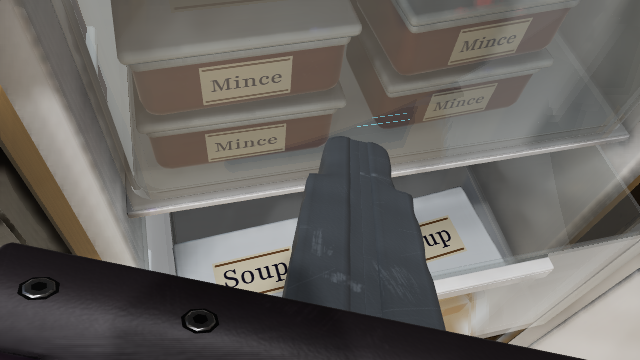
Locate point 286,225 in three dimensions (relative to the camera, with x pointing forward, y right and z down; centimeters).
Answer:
(55.0, -3.5, 4.7)

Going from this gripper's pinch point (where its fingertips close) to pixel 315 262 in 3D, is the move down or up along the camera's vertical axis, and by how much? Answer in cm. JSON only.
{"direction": "down", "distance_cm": 1.9}

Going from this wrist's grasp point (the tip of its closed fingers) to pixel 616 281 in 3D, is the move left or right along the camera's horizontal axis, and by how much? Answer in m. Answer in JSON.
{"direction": "right", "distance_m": 0.290}

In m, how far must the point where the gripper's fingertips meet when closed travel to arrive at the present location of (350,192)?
0.05

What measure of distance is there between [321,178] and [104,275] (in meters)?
0.08

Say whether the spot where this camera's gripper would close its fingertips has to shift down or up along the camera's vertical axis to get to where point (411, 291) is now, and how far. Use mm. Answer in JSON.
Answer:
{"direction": "down", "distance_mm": 25}

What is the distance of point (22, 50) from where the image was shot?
233mm

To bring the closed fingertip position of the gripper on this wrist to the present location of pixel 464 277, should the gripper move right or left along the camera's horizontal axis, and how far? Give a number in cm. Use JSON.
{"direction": "right", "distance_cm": 10.3}

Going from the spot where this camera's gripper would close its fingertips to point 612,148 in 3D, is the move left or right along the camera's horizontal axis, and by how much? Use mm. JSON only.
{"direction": "right", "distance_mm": 274}

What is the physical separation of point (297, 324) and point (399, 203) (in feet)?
0.24

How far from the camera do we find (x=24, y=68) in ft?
0.79

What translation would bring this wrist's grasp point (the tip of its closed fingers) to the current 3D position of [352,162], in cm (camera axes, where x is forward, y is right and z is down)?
(-2.5, -0.1, -0.2)

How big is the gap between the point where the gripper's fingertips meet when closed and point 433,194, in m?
0.42

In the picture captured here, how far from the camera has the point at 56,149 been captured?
29.0 cm

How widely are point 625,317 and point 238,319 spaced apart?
59.9 cm

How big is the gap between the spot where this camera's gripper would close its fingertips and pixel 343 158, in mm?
25

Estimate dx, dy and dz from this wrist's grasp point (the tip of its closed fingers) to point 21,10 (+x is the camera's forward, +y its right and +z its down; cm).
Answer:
(3.5, -13.5, -6.8)

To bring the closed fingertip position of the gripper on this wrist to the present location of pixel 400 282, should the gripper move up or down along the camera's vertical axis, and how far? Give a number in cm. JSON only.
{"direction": "down", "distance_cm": 2.3}

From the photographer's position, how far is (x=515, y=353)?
0.07m

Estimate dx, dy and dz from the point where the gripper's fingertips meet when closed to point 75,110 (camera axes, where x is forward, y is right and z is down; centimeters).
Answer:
(9.6, -14.1, -3.4)
